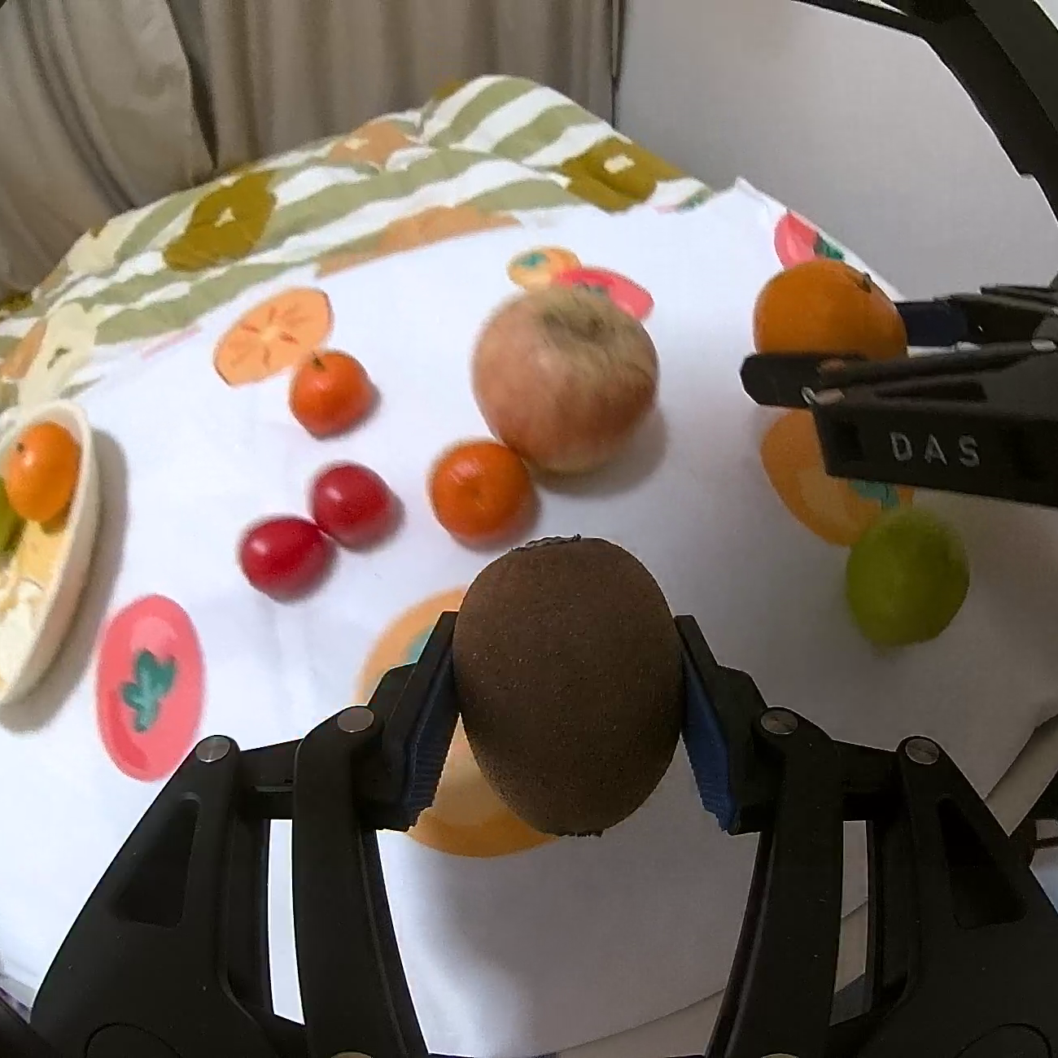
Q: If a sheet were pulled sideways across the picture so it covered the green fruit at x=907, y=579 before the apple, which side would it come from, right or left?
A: Right.
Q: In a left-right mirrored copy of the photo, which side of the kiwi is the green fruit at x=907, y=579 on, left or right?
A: Left.
